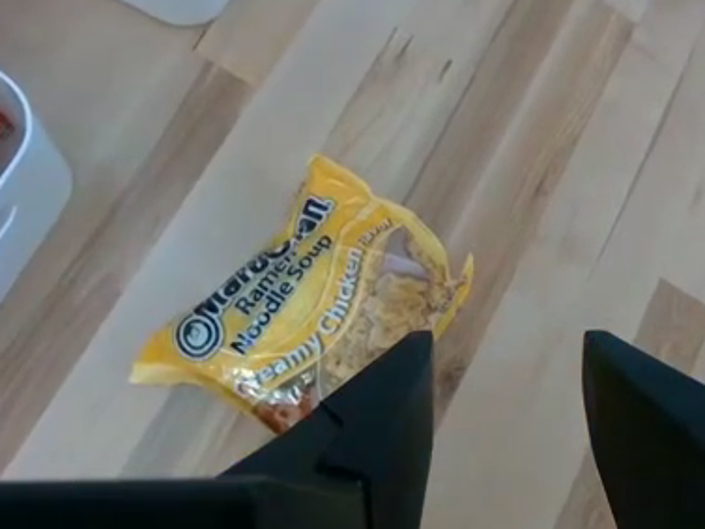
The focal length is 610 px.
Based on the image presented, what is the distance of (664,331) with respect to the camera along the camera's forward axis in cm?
35.4

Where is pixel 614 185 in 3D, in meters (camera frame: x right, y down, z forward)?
(0.165, -0.050, 0.361)

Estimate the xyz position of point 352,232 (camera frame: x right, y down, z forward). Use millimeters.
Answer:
(1, -16, 305)

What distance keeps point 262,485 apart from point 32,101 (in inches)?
13.28

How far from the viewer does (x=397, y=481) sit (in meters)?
0.074

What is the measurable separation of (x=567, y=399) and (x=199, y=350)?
204mm

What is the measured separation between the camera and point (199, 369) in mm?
291

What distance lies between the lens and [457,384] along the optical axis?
334 millimetres

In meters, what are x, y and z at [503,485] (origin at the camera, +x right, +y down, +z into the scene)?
(0.085, 0.124, 0.331)

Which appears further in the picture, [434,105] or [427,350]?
[434,105]

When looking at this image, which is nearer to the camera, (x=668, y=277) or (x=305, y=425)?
(x=305, y=425)

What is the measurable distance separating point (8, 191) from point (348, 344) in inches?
5.88

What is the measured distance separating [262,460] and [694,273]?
0.374 m

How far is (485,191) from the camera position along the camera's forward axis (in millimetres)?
350

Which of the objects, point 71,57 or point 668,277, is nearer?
point 71,57

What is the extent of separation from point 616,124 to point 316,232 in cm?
21.0

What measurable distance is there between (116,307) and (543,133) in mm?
255

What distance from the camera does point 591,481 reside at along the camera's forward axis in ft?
1.106

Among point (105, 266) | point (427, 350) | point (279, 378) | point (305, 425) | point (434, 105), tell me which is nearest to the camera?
point (305, 425)

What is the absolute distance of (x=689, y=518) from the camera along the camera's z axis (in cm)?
6.4

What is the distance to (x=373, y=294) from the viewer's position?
303 mm

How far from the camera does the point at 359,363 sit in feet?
0.966

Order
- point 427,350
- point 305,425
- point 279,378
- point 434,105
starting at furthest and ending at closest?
point 434,105
point 279,378
point 427,350
point 305,425
